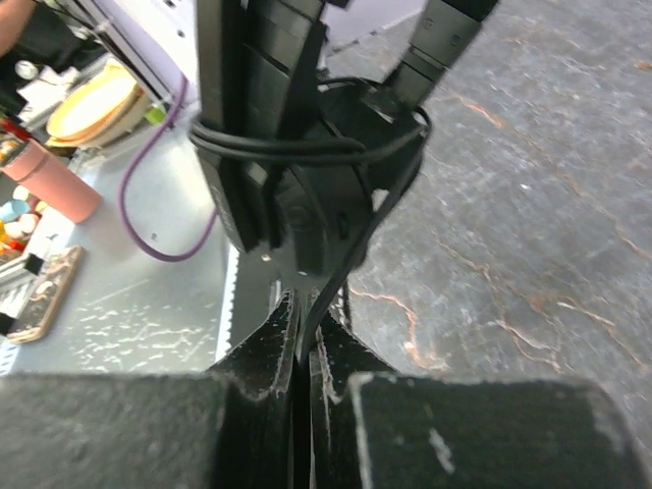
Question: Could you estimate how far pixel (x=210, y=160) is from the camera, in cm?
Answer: 15.0 cm

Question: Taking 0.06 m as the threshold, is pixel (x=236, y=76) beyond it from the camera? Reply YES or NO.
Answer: YES

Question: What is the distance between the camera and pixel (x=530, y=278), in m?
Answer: 0.316 m

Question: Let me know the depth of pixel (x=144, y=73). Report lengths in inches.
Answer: 28.6 in

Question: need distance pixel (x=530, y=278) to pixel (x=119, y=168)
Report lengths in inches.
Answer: 27.2 in

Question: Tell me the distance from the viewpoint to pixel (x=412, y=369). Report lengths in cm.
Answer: 31.5 cm

